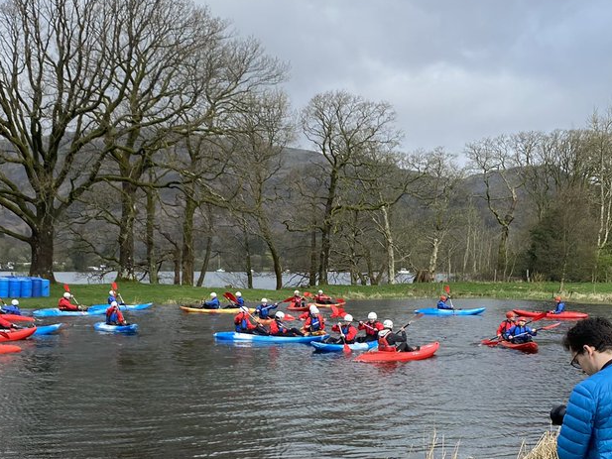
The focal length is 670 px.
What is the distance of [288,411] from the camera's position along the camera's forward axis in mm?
14431

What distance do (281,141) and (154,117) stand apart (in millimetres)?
10480

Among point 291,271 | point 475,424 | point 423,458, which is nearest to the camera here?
point 423,458

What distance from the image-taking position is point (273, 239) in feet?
162

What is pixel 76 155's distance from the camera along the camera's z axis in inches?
1688

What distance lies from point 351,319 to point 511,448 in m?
14.3

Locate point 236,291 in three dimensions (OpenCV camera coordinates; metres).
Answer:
(-4.54, 4.11, 42.87)

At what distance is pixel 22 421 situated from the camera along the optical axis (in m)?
12.8

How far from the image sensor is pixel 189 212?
44.6m

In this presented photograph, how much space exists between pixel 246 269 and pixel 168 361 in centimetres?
3942

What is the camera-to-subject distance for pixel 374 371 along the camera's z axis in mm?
20476

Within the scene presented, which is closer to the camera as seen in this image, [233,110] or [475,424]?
[475,424]

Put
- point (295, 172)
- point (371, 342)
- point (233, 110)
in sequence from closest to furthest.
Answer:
point (371, 342)
point (233, 110)
point (295, 172)

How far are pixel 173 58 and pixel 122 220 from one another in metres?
10.8

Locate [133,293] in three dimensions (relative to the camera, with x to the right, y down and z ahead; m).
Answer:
(-10.55, 3.96, 40.02)

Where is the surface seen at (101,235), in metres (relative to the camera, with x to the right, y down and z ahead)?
(-14.98, 0.50, 48.39)

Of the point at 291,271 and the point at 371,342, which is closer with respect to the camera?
the point at 371,342

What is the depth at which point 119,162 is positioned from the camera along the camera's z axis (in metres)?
41.9

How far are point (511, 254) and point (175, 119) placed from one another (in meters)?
36.5

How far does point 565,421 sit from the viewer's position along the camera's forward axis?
4.22m

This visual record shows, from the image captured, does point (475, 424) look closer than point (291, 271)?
Yes

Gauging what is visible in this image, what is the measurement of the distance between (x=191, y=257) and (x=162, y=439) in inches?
1455

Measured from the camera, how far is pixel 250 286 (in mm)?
57206
